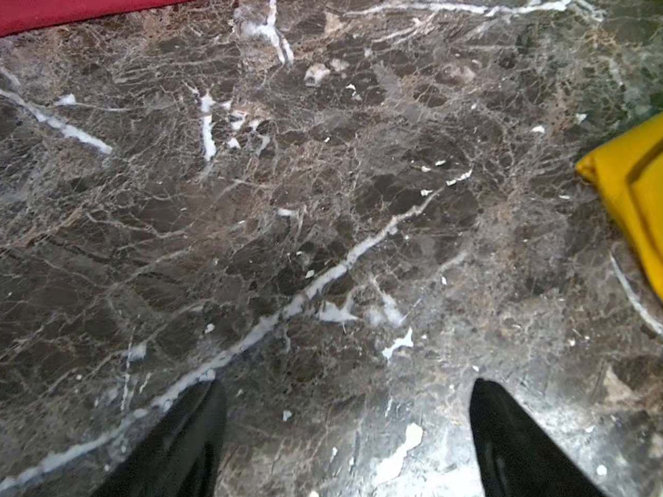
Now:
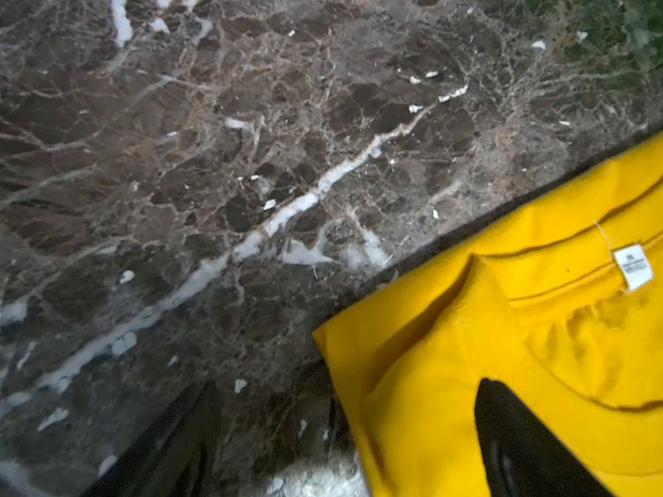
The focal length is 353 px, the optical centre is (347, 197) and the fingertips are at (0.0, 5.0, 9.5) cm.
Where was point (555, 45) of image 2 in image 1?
[554, 128]
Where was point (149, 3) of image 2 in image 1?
[226, 127]
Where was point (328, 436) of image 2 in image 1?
[353, 462]
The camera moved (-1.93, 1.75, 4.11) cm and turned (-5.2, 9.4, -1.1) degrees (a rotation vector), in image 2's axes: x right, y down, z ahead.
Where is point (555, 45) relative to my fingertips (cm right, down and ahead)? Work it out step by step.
In image 1: (554, 128)
Lens distortion: small
Corrected for the turn = (554, 128) rotated by (5.2, -9.4, 1.1) degrees = (487, 104)
Disparity in x = 487 - 555 = -68 px
Pixels from centre = 487 - 347 = 140 px
Depth = (focal length * move right - pixels from centre * move ahead) / disparity = (353 * (-1.93) - 140 * 4.11) / (-68) = (-681.29 - 575.4) / (-68) = -1256.69 / (-68) = 18.5 cm
Right of the camera ≈ 10.9 cm
Down from the camera ≈ -7.5 cm
Offset = (right, down, depth) - fingertips = (10.9, -7.5, 18.5) - (0.0, 5.0, 9.5) = (10.9, -12.5, 9.0) cm
Would closing now pinch that exact spot? no
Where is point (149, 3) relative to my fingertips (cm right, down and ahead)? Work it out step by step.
In image 1: (226, 127)
Lens distortion: small
Corrected for the turn = (226, 127) rotated by (5.2, -9.4, 1.1) degrees = (155, 83)
Disparity in y = 83 - 3 = 80 px
Pixels from centre = 83 - 197 = -114 px
Depth = (focal length * move down - pixels from centre * move ahead) / disparity = (353 * 1.75 - (-114) * 4.11) / 80 = (617.75 - (-468.54)) / 80 = 1086.29 / 80 = 13.6 cm
Right of the camera ≈ -7.7 cm
Down from the camera ≈ -7.0 cm
Offset = (right, down, depth) - fingertips = (-7.7, -7.0, 13.6) - (0.0, 5.0, 9.5) = (-7.7, -12.0, 4.1) cm
Would closing now pinch that exact spot? no
